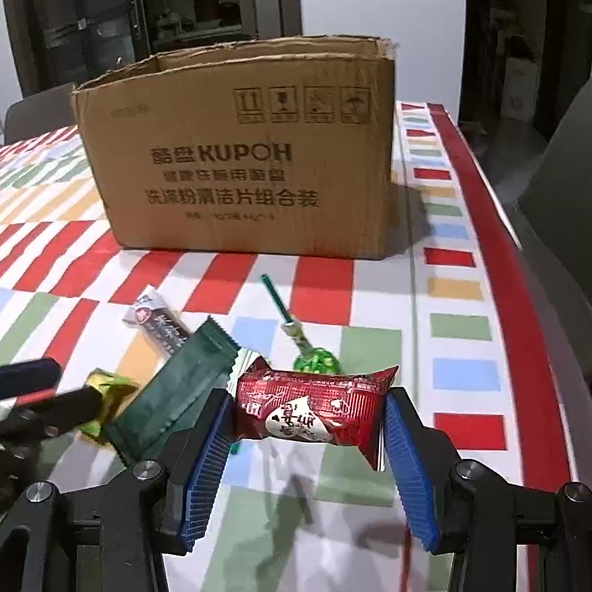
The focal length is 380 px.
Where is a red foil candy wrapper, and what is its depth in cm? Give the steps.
Location: (313, 408)
Edge pixels: (237, 389), (380, 416)
Apparent size = √((380 - 237)² + (416 - 389)²) = 146 px
True size ≈ 4.6 cm
Depth = focal length · true size / apparent size = 380 · 4.6 / 146 = 12.0 cm
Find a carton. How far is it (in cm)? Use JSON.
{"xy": [255, 145], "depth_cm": 23.1}
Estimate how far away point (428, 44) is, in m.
1.123
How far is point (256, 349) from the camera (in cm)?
23.1
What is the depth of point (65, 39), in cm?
133.8
